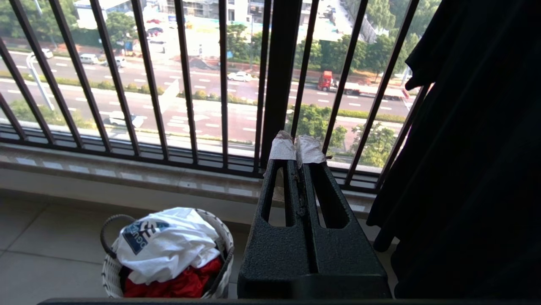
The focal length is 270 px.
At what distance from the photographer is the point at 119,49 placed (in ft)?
2.962

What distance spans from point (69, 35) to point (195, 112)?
453 millimetres

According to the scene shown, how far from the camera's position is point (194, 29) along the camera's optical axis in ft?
2.742

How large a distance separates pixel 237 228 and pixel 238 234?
3.0 cm

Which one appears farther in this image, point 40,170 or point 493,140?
point 40,170

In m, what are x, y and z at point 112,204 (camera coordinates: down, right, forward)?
(0.247, -0.749, 1.287)

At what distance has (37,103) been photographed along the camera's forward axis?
109.3cm

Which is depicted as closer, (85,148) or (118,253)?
(118,253)

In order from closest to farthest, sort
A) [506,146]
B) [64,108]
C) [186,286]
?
[506,146]
[186,286]
[64,108]

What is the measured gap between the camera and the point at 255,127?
1.084m

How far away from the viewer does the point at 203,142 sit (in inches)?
45.21

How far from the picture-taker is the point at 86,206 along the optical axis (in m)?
1.317

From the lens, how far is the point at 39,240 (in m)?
1.190

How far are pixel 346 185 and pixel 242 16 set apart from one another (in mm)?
740

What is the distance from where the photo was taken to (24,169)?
3.821 ft

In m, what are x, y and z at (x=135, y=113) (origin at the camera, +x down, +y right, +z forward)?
(-0.149, -0.532, 1.076)

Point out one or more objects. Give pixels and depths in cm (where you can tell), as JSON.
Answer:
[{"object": "red cloth", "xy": [177, 284], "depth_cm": 75.0}, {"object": "T-shirt", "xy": [169, 243], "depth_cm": 76.6}, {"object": "black shirt", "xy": [477, 148], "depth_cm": 39.7}, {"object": "laundry basket", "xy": [110, 275], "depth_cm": 81.2}, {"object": "black window bars", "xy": [278, 76]}]

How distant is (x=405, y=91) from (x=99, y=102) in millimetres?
1111
